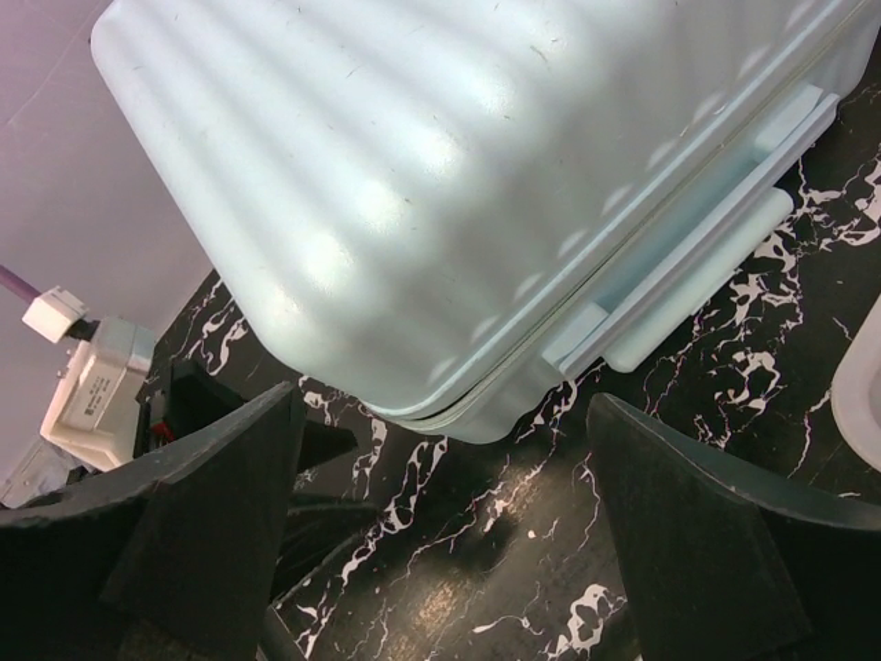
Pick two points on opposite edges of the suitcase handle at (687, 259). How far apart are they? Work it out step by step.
Actual span ≈ 23.0 cm
Edges: (568, 378), (834, 113)
Span in pixels = sqrt((834 - 568)^2 + (378 - 113)^2) = 375 px
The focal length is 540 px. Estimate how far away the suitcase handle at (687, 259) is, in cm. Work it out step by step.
Distance from the camera = focal length * actual span / span in pixels = 540 * 23.0 / 375 = 33.1 cm
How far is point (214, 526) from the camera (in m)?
0.10
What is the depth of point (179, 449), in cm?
10.2
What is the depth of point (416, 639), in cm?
39.7
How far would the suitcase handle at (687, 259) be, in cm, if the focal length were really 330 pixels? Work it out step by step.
Distance from the camera = focal length * actual span / span in pixels = 330 * 23.0 / 375 = 20.2 cm
